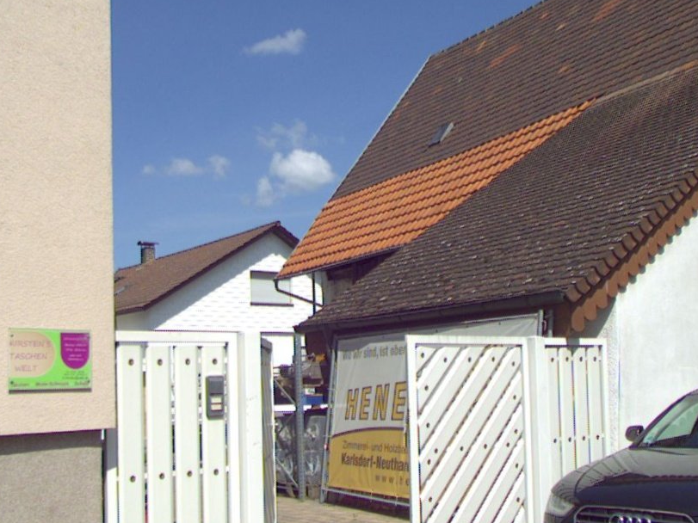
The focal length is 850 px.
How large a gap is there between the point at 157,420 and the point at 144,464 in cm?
27

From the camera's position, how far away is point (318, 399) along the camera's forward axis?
1072 centimetres

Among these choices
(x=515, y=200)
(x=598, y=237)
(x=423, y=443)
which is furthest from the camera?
(x=515, y=200)

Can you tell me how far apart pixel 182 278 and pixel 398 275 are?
20.0 meters

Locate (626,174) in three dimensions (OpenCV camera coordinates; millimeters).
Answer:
(3115, -932, 10097)

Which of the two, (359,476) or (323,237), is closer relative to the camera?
(359,476)

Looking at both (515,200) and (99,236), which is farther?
(515,200)

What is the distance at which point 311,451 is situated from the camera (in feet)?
34.9

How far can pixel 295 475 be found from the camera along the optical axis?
10816 mm

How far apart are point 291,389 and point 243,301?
830 inches

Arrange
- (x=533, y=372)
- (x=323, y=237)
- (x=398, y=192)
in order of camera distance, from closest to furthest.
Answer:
(x=533, y=372) → (x=398, y=192) → (x=323, y=237)

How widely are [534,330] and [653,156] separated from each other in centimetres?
351

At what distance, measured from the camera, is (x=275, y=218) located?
32.3 metres

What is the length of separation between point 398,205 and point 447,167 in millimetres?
1343

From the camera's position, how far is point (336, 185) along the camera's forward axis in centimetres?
2367

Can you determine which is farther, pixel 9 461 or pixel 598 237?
pixel 598 237

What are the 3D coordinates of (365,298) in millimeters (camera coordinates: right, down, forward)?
(187, 450, 10620)

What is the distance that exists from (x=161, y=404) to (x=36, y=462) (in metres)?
0.90

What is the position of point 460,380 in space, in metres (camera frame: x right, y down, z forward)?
(0.87, 0.91, 6.76)

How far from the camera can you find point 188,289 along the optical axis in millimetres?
30366

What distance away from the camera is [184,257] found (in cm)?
3513

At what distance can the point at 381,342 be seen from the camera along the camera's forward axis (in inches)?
378

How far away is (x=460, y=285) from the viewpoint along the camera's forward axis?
362 inches
